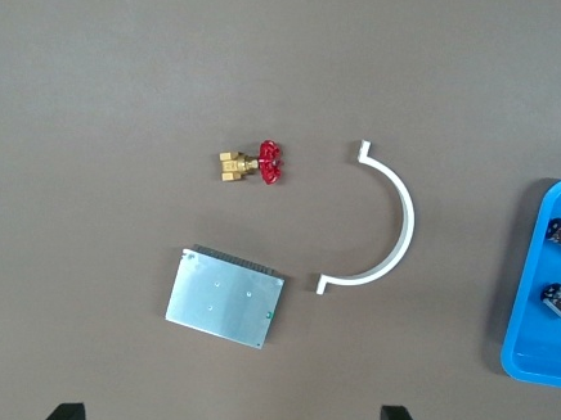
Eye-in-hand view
In the actual world, the surface at (422, 186) is how far from the tray at (516, 356)? Measure in m. Answer: 0.256 metres.
The surface at (422, 186) — depth? Measure in m. Answer: 0.632 metres.
I'd like the distance from the camera to the tray at (516, 356). Measure in m. Answer: 0.645 metres.
I'd like the distance from the camera to the surface at (279, 71). Measure in m. Answer: 0.618 metres.
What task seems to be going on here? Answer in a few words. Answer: Sorting parts into a tray
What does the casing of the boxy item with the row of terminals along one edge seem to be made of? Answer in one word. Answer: Metal
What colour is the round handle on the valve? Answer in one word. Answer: Red
